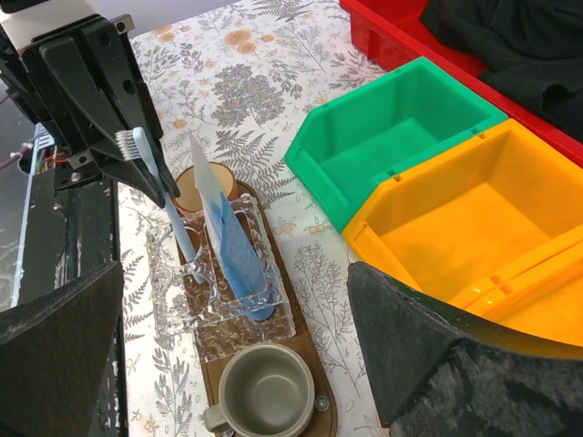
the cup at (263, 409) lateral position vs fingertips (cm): right: 2.2
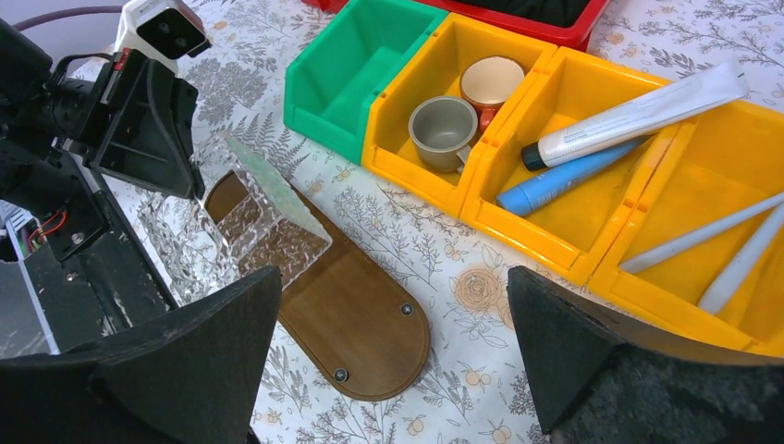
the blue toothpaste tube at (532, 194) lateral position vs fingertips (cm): right: 12.3
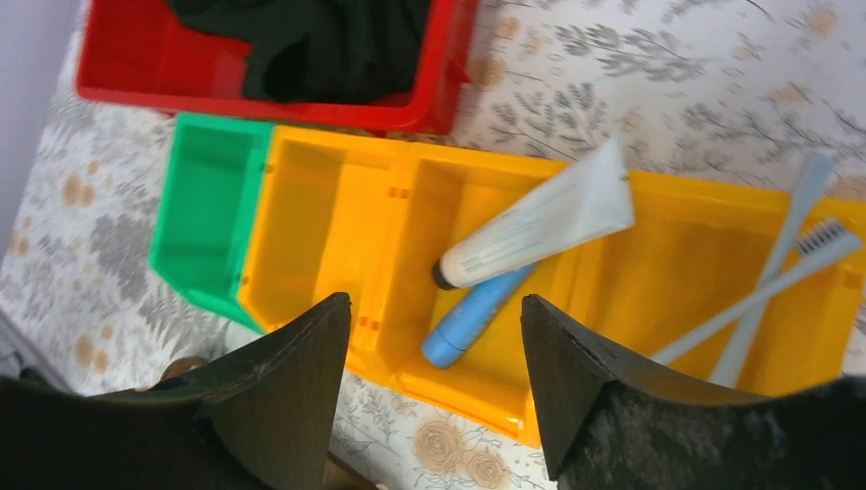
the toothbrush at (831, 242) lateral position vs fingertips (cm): right: 17.4
